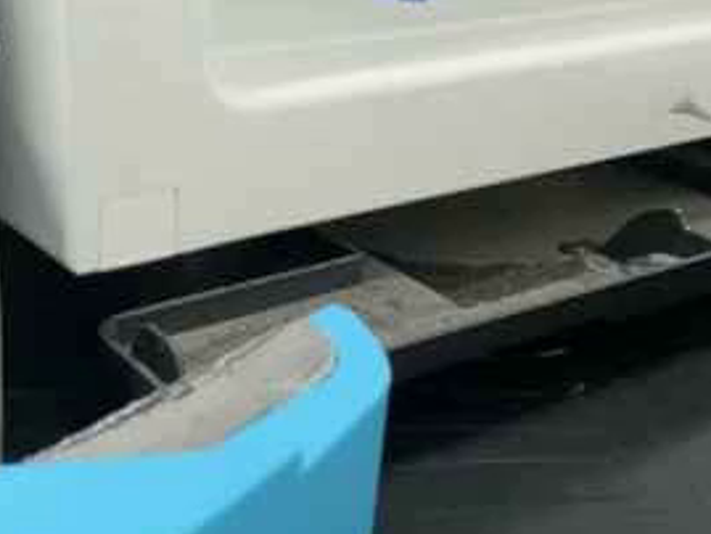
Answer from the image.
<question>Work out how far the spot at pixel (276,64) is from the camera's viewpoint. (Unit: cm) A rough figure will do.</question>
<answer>27</answer>
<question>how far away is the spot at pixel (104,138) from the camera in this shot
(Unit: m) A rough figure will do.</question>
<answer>0.23</answer>
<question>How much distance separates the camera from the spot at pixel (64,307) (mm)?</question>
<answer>277</answer>
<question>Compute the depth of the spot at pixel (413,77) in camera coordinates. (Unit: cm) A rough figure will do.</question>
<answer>28</answer>
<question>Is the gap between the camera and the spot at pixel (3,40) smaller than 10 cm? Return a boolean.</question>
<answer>False</answer>
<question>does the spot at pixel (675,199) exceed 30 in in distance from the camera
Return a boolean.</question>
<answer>False</answer>
